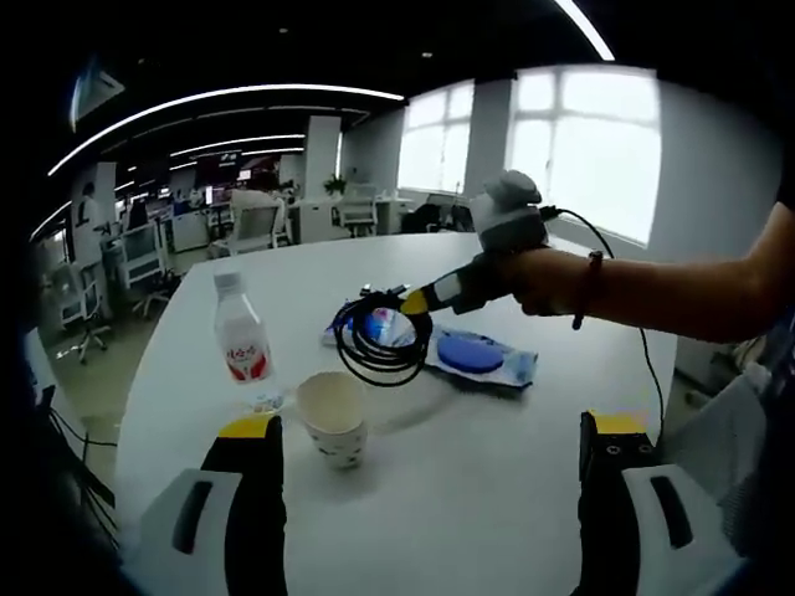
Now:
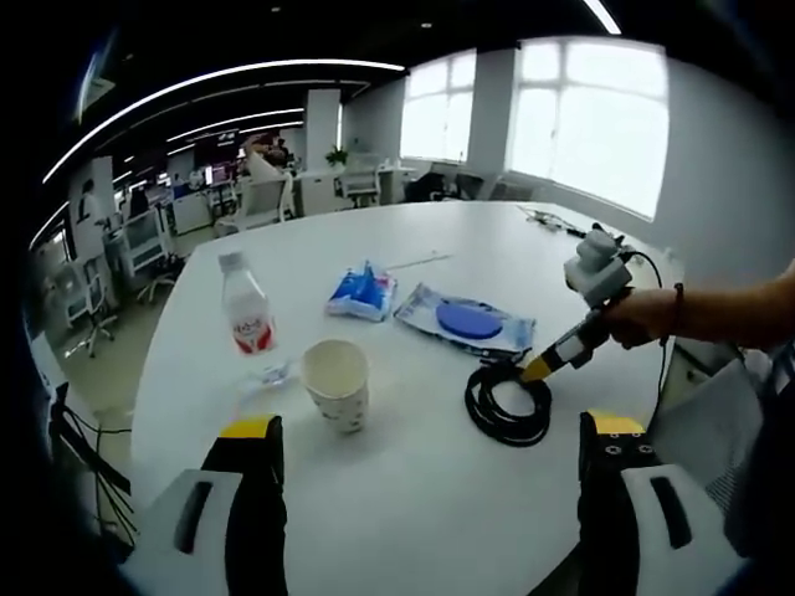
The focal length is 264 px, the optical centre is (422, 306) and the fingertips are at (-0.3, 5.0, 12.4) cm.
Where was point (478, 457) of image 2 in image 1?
[480, 493]
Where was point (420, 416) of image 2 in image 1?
[420, 452]
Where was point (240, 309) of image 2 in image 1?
[234, 334]
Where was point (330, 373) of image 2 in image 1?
[327, 407]
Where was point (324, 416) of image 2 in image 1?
[321, 451]
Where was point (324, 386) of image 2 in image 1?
[321, 421]
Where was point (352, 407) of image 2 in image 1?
[350, 443]
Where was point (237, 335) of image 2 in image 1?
[231, 361]
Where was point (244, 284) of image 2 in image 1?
[239, 308]
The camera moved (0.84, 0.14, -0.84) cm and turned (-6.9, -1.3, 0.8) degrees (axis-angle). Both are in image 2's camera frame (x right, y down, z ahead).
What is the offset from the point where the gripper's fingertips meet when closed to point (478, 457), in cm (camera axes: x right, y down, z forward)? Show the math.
In image 1: (480, 493)
Lens distortion: too large to triangulate
Estimated depth ≈ 23.4 cm
Right of the camera ≈ 5.7 cm
Down from the camera ≈ 15.5 cm
Offset = (right, down, depth) - fingertips = (5.7, 15.5, 23.4) - (-0.3, 5.0, 12.4) = (6.0, 10.5, 11.0) cm
Between the fingers? no
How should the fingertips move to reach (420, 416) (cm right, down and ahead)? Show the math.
In image 1: (420, 452)
Lens distortion: too large to triangulate
Estimated depth ≈ 27.6 cm
Right of the camera ≈ -0.3 cm
Down from the camera ≈ 12.3 cm
Offset = (right, down, depth) - fingertips = (-0.3, 12.3, 27.6) - (-0.3, 5.0, 12.4) = (0.0, 7.3, 15.2) cm
Between the fingers? no
